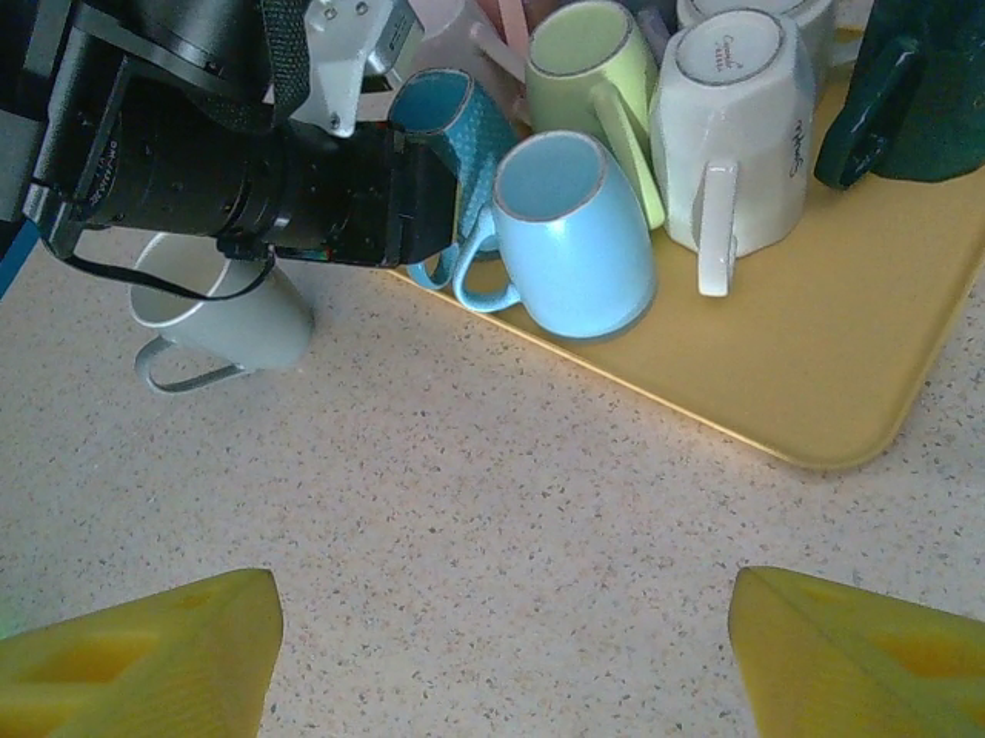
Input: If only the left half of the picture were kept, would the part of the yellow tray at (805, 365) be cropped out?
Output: yes
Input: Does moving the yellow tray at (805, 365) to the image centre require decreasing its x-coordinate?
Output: yes
